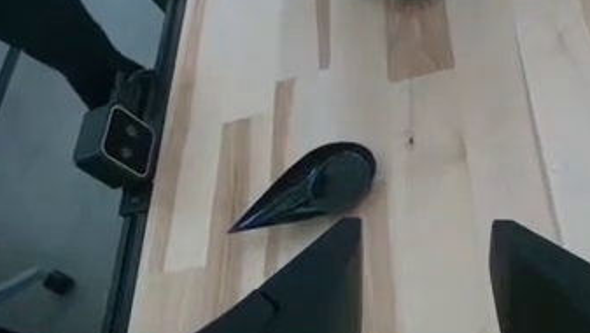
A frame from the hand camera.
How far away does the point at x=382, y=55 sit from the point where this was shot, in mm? 396
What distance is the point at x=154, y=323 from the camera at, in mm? 372
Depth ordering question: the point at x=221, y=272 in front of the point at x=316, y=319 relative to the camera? No.
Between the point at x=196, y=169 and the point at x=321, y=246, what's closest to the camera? point at x=321, y=246
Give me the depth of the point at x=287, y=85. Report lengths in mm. 421
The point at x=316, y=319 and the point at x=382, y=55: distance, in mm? 348
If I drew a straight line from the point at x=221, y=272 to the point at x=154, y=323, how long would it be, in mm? 52
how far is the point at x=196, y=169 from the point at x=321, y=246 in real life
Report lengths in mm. 336
